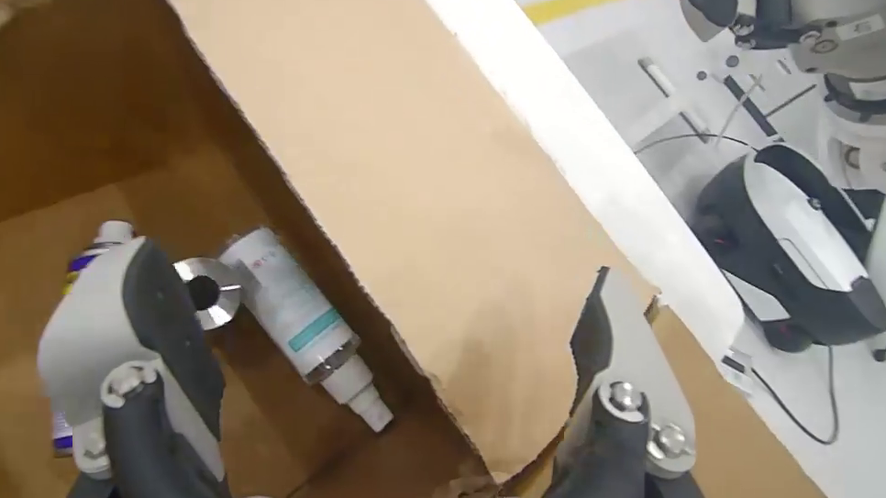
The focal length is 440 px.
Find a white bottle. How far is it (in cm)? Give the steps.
Pixel: (282, 295)
Opposite edges: (236, 239), (384, 426)
Span in pixels = sqrt((384 - 236)^2 + (426 - 239)^2) = 238 px
Actual span ≈ 14.1 cm
Depth = focal length * actual span / span in pixels = 440 * 14.1 / 238 = 26.1 cm
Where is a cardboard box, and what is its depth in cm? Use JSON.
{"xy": [293, 90], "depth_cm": 15.3}
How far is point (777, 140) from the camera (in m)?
2.186
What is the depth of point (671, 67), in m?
2.161
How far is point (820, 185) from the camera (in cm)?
137.7
